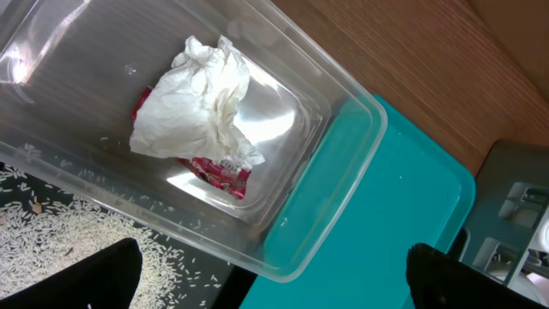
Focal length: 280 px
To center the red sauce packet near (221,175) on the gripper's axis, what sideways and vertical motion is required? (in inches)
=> left: 2.1 inches, down: 2.6 inches
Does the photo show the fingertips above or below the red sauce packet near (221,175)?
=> below
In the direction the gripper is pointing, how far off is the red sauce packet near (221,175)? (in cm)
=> roughly 16.4 centimeters
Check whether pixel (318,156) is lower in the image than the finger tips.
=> no
